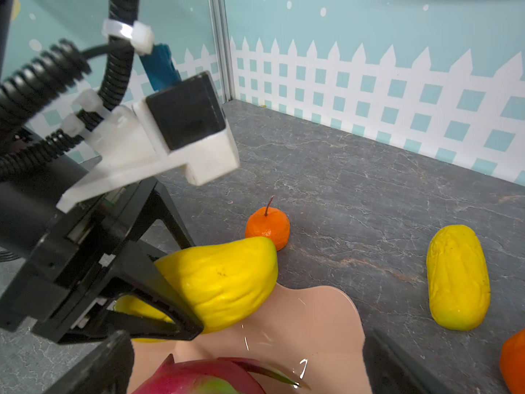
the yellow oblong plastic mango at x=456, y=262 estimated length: 108 mm
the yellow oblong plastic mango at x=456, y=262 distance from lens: 245 mm
